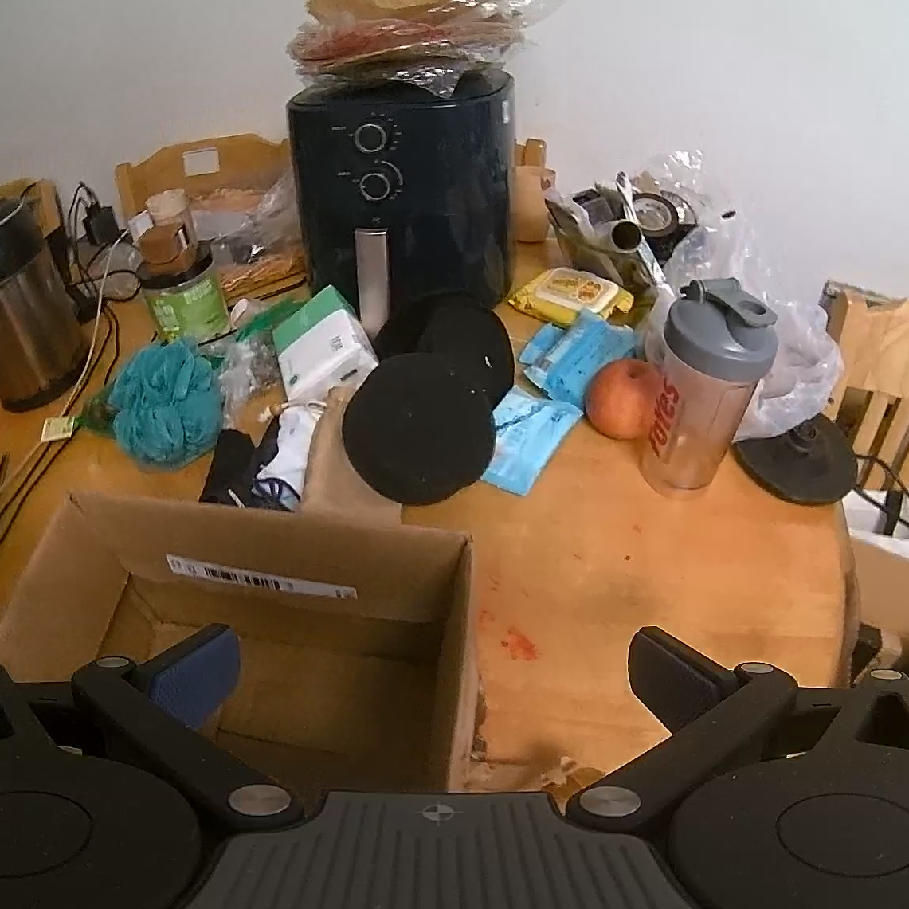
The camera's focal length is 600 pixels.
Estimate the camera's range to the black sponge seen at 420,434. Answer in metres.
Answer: 0.488 m
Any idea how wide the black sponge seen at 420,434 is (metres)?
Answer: 0.123 m
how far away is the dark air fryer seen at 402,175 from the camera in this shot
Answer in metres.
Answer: 0.555 m
